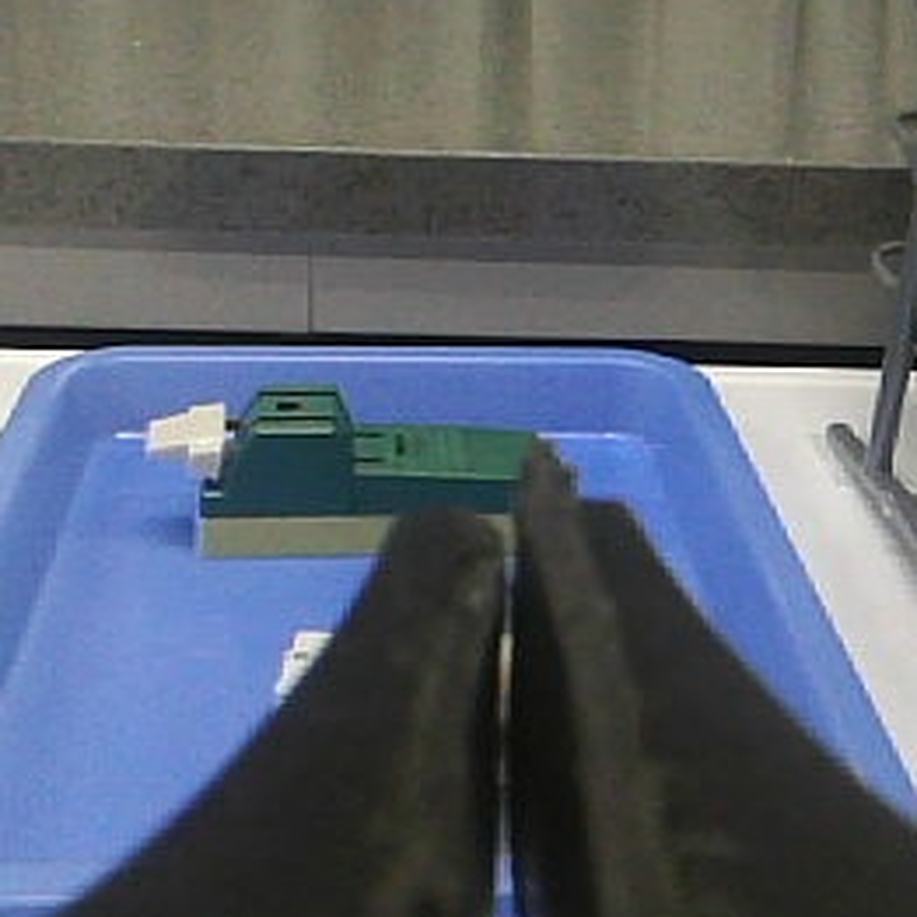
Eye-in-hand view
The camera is 11.4 inches above the tabletop.
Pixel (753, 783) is 9.5 inches above the tabletop.
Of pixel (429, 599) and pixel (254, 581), pixel (429, 599) is higher.
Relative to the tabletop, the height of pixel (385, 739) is 9.4 inches.
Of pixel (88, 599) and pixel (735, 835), pixel (88, 599) is lower.
